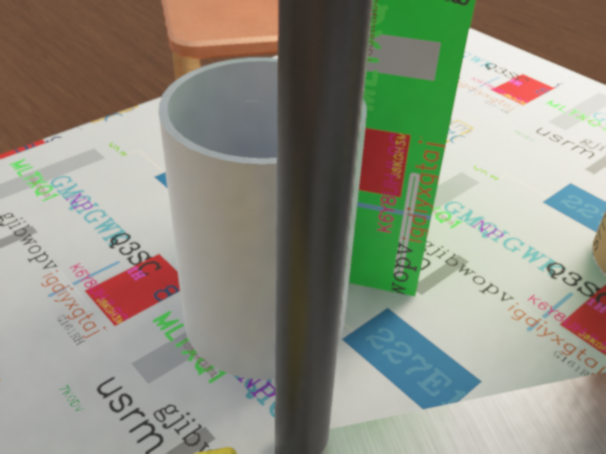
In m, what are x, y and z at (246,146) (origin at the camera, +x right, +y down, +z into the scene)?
(-0.024, -0.034, 0.282)

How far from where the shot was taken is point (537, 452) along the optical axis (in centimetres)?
24.1

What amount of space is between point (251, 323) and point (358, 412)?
57 mm

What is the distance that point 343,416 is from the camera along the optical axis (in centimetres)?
26.3

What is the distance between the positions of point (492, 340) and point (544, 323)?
0.091ft

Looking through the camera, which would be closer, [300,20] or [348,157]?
[300,20]

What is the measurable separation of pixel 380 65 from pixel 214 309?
0.361ft

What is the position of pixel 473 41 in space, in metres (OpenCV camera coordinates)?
(0.135, -0.147, 0.530)

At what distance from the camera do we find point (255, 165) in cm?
20.6

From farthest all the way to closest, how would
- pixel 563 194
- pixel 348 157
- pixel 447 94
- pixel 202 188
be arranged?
1. pixel 563 194
2. pixel 447 94
3. pixel 202 188
4. pixel 348 157

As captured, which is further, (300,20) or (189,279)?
(189,279)

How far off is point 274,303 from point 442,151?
0.288ft

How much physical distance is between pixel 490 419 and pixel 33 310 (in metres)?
0.200

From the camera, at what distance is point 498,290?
31.9cm

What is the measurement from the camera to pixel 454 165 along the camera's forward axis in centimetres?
39.7

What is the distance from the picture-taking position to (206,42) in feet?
3.439

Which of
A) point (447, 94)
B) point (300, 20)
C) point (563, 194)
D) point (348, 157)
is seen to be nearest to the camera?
point (300, 20)

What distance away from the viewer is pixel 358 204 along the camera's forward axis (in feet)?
0.943

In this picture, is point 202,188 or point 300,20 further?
point 202,188

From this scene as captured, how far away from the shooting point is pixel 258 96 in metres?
0.267

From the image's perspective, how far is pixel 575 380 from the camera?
266 millimetres

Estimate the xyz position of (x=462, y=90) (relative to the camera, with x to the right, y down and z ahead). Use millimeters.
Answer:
(112, -96, 468)

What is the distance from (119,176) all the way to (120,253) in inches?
2.59
